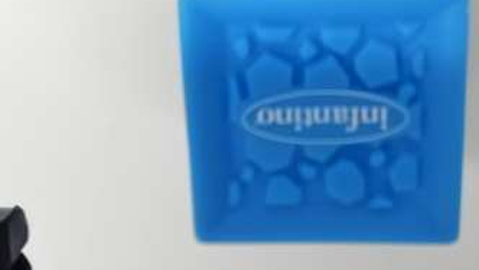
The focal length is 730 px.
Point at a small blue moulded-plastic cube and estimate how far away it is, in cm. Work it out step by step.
Position in the image: (325, 46)
Opposite edges: (186, 89), (464, 92)
Size in pixels = sqrt((464 - 186)**2 + (92 - 89)**2) = 278 px
Actual size ~ 5.2 cm
Distance = focal length * actual size / size in pixels = 730 * 5.2 / 278 = 13.7 cm
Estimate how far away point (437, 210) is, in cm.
14.4
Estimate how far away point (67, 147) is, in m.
0.196
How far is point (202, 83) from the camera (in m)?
0.136
